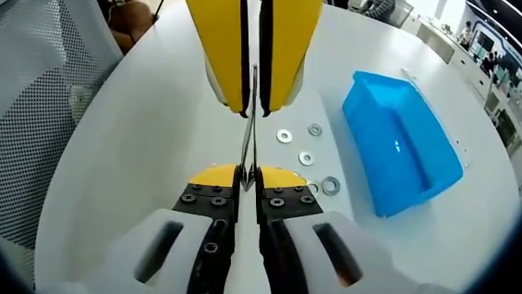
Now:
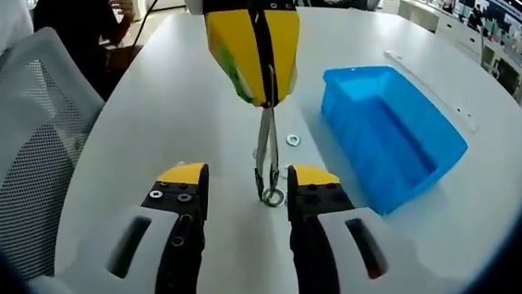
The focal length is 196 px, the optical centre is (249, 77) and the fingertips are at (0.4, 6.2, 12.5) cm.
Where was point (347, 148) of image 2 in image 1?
[362, 149]
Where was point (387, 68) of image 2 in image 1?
[407, 84]
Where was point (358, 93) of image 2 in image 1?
[382, 100]
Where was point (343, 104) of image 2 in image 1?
[364, 107]
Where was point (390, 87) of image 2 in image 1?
[405, 102]
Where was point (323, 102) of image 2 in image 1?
[347, 99]
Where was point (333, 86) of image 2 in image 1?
[361, 86]
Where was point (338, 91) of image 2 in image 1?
[365, 92]
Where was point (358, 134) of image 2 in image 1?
[372, 139]
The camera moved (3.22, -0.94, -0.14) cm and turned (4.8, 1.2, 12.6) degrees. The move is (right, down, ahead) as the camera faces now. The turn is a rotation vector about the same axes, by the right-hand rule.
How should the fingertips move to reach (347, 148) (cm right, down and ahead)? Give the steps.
In image 1: (362, 149)
Lens distortion: too large to triangulate
Depth by eye ≈ 17.1 cm
Right of the camera ≈ 9.9 cm
Down from the camera ≈ 7.1 cm
From the fingertips = (right, down, depth) - fingertips = (9.9, 7.1, 17.1) - (0.4, 6.2, 12.5) = (9.5, 0.9, 4.6) cm
Would the fingertips close on that exact spot? no
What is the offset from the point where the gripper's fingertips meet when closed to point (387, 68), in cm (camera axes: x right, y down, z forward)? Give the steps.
In image 1: (407, 84)
Lens distortion: too large to triangulate
Depth by eye ≈ 22.3 cm
Right of the camera ≈ 19.2 cm
Down from the camera ≈ -1.3 cm
From the fingertips = (right, down, depth) - fingertips = (19.2, -1.3, 22.3) - (0.4, 6.2, 12.5) = (18.8, -7.5, 9.8) cm
Would the fingertips close on that exact spot? no
